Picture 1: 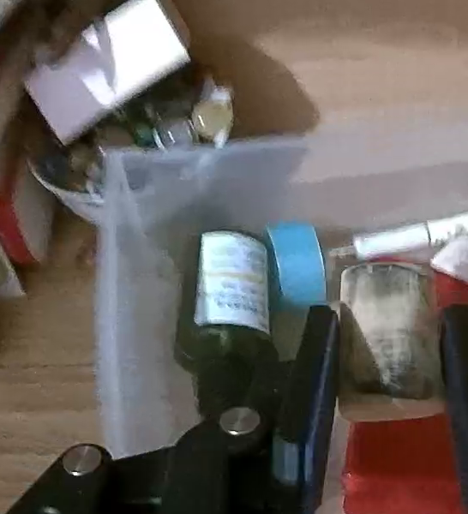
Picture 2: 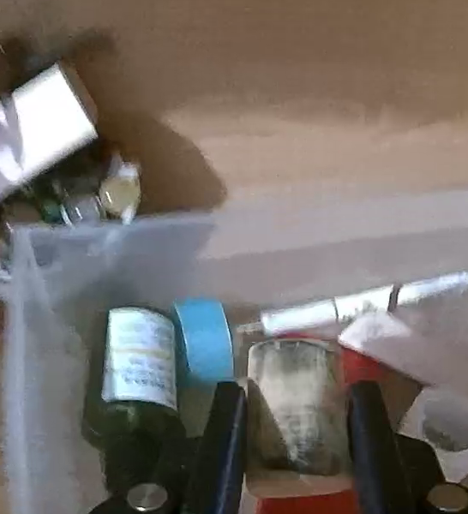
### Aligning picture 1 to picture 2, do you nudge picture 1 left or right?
Left

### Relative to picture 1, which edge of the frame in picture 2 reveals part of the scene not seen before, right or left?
Right

